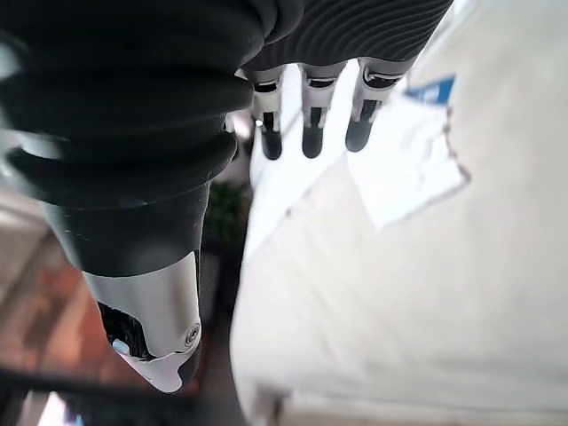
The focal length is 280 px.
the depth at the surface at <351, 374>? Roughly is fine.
The distance between the lens and the surface at <351, 374> is 21 inches.
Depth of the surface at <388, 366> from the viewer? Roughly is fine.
Seen from the camera, the surface at <388, 366> lies at a depth of 18 inches.
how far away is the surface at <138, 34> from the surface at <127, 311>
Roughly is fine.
Between the surface at <127, 311> and the surface at <138, 34>, the distance is 2 inches.
